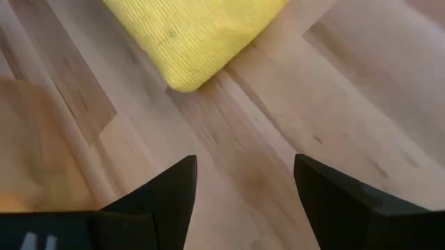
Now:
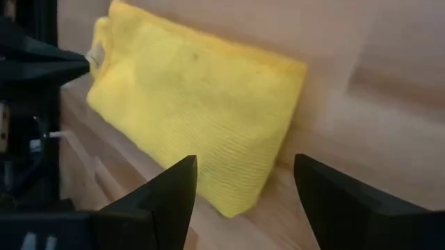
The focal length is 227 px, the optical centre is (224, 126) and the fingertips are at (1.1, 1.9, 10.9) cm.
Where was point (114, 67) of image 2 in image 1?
out of view
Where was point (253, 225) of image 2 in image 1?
[179, 113]
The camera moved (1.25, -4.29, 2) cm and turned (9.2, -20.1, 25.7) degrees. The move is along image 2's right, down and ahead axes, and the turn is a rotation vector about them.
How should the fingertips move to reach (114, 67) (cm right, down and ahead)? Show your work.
Match in image 1: out of view, so can't triangulate
Depth by eye ≈ 21.0 cm
Right of the camera = (x - centre x) · depth / focal length = (114 - 224) · 21.0 / 227 = -10.2 cm
Down from the camera = (y - centre y) · depth / focal length = (67 - 126) · 21.0 / 227 = -5.5 cm
Offset = (right, down, depth) - fingertips = (-10.2, -5.5, 21.0) - (1.1, 1.9, 10.9) = (-11.3, -7.4, 10.1) cm
Between the fingers? no
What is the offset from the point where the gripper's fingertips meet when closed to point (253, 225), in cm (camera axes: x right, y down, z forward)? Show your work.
Match in image 1: (179, 113)
Lens distortion: small
Without the rotation = (179, 113) rotated by (-9.2, 20.1, -25.7) degrees = (264, 152)
Shift in y = 152 - 225 = -73 px
Pixels from centre = 152 - 126 = 26 px
Depth = (focal length · move down - pixels from centre · move ahead) / shift = (227 · (-4.29) - 26 · 2) / (-73) = (-973.83 - 52) / (-73) = -1025.83 / (-73) = 14.1 cm
Right of the camera = (x - centre x) · depth / focal length = (253 - 224) · 14.1 / 227 = 1.8 cm
Down from the camera = (y - centre y) · depth / focal length = (225 - 126) · 14.1 / 227 = 6.1 cm
Offset = (right, down, depth) - fingertips = (1.8, 6.1, 14.1) - (1.1, 1.9, 10.9) = (0.7, 4.2, 3.2) cm
Between the fingers? no
